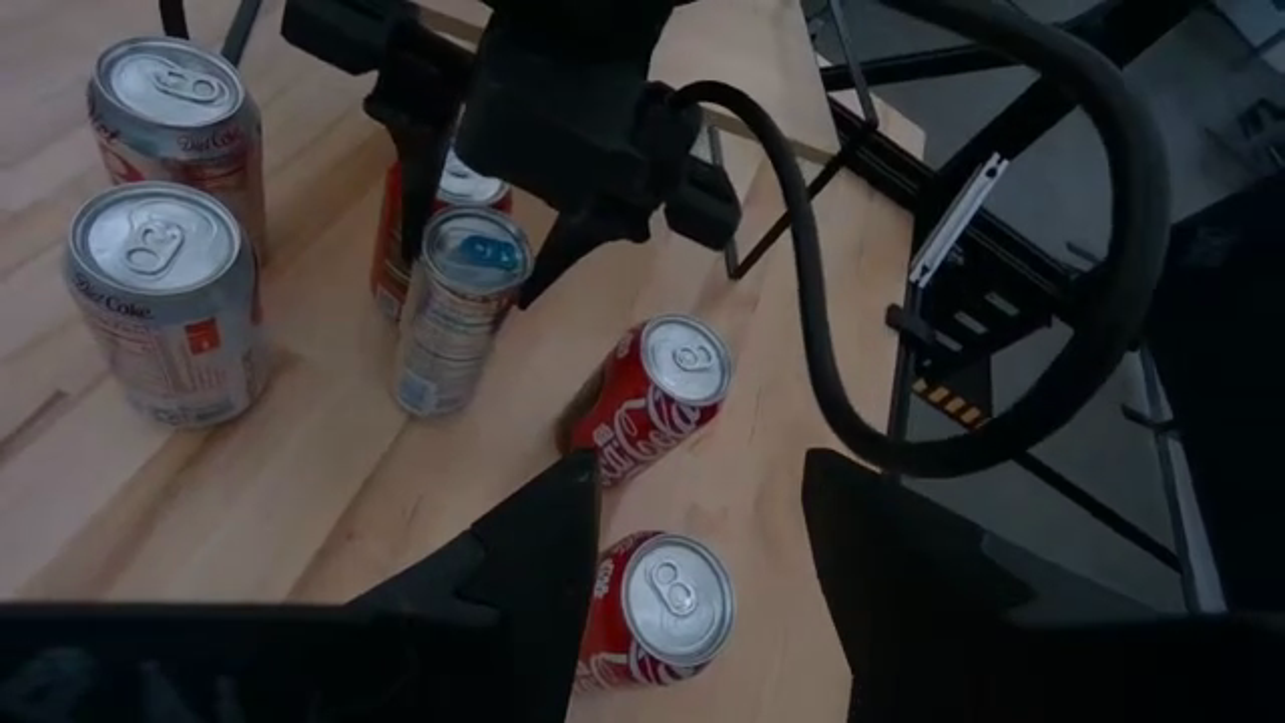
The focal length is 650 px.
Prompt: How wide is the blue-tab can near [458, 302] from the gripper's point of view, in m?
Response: 0.045

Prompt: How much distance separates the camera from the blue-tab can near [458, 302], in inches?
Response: 11.4

